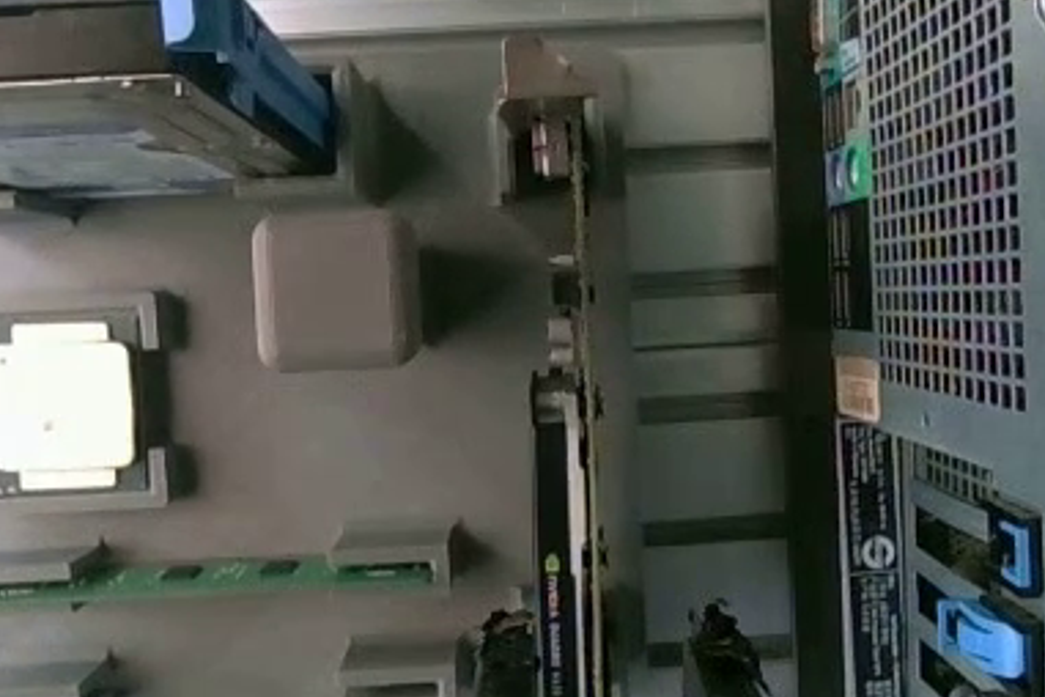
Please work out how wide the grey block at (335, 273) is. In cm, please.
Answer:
approximately 3.0 cm
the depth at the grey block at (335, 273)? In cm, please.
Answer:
approximately 19.8 cm
